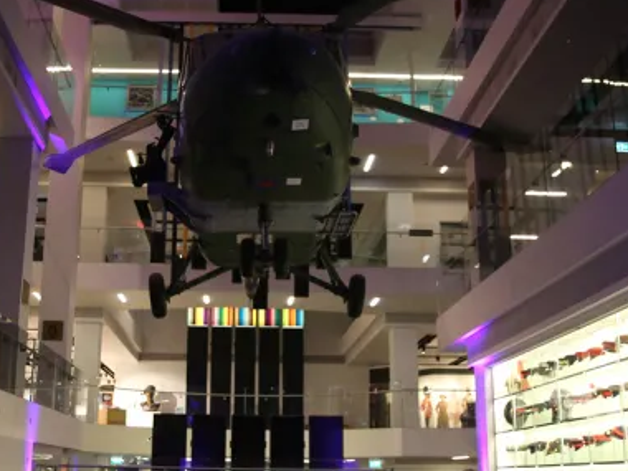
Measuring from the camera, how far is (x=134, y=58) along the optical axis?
72.3 ft

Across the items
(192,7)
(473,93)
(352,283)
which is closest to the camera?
(352,283)

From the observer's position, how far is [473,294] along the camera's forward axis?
482 inches

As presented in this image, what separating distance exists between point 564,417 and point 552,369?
69cm

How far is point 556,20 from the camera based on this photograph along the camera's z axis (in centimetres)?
948

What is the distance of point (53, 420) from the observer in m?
13.2

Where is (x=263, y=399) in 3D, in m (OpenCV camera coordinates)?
(-1.19, 3.83, 19.23)

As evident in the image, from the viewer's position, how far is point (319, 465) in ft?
51.5

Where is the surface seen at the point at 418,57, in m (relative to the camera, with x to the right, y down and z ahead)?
(2.76, -4.74, 22.25)

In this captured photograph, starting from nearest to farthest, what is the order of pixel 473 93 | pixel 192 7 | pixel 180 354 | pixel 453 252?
1. pixel 473 93
2. pixel 453 252
3. pixel 192 7
4. pixel 180 354

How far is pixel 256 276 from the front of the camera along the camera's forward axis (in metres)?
7.66

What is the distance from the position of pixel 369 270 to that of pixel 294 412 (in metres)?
3.75

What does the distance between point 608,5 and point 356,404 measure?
37.2 feet

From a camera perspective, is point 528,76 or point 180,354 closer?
point 528,76

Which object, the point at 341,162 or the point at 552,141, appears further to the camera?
the point at 552,141

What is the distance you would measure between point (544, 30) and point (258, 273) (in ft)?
15.4

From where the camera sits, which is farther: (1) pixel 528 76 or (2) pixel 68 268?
(2) pixel 68 268

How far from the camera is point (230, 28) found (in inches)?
278

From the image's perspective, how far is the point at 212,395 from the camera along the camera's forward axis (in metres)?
18.1

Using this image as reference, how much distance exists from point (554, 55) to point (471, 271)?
3767 millimetres

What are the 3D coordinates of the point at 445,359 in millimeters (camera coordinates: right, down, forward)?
(5468, 5198, 35002)

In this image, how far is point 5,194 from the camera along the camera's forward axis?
42.8 feet

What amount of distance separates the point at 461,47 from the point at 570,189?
5104mm
